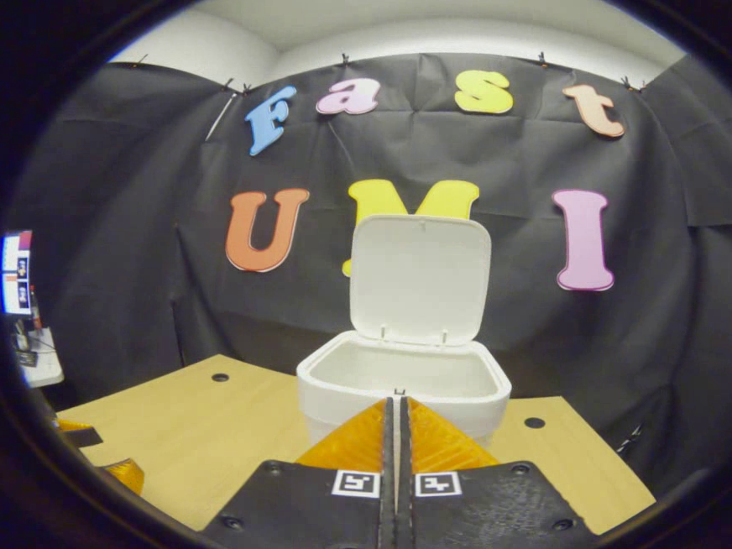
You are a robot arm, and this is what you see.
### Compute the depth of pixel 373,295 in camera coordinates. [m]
0.385 m

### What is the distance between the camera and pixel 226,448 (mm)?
367 mm

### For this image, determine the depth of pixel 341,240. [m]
0.738 m

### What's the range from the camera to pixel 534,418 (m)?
0.481 m

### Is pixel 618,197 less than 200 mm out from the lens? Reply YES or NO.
NO

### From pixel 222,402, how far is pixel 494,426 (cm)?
64.9 cm

